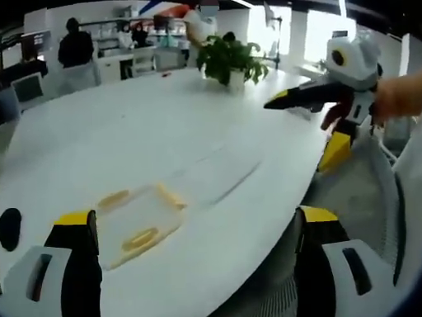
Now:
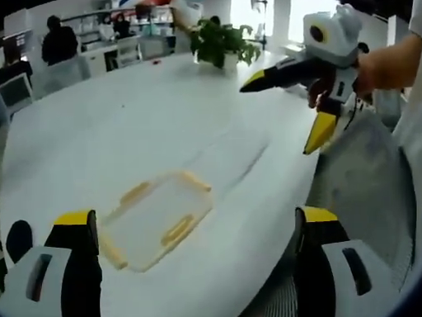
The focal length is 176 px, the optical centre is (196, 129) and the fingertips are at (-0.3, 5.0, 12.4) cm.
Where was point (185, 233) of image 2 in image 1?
[150, 243]
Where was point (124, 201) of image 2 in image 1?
[101, 205]
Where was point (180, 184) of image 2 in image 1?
[155, 198]
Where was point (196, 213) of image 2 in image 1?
[163, 228]
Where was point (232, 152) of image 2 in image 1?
[219, 170]
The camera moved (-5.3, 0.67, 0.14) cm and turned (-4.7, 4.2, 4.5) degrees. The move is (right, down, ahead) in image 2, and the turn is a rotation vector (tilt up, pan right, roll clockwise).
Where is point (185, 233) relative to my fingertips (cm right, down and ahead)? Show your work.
Same point in image 1: (150, 243)
Lens distortion: too large to triangulate
Estimated depth: about 21.5 cm
Right of the camera: about -1.6 cm
Down from the camera: about 14.5 cm
Offset = (right, down, depth) - fingertips = (-1.6, 14.5, 21.5) - (-0.3, 5.0, 12.4) = (-1.3, 9.5, 9.1) cm
Between the fingers? no
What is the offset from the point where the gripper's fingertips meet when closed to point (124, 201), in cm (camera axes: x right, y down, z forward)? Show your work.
Same point in image 1: (101, 205)
Lens distortion: too large to triangulate
Estimated depth: about 24.6 cm
Right of the camera: about -11.6 cm
Down from the camera: about 11.5 cm
Offset = (right, down, depth) - fingertips = (-11.6, 11.5, 24.6) - (-0.3, 5.0, 12.4) = (-11.3, 6.5, 12.2) cm
Between the fingers? no
